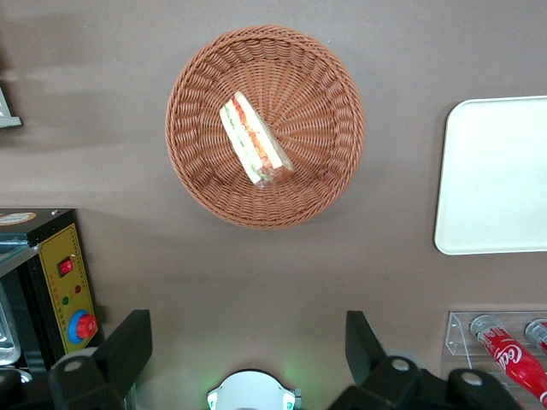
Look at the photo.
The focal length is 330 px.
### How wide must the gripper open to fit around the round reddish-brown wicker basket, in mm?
290 millimeters

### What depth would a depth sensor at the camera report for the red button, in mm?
561 millimeters

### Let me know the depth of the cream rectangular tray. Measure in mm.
553 millimeters

